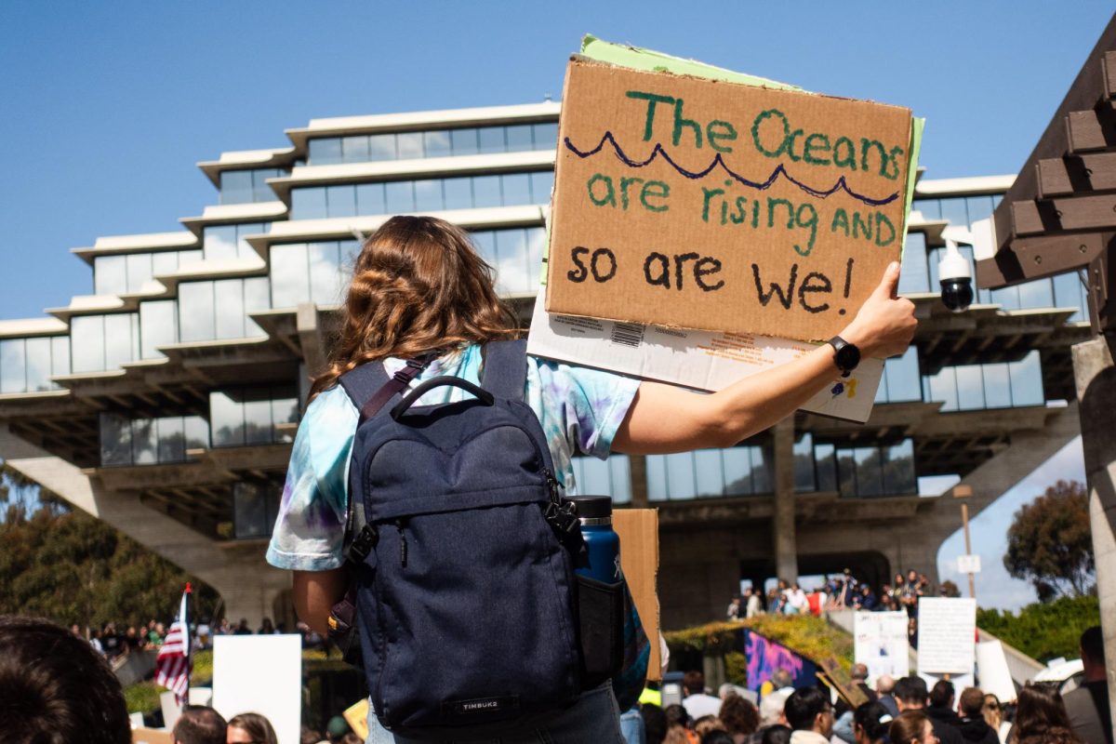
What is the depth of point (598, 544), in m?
2.49
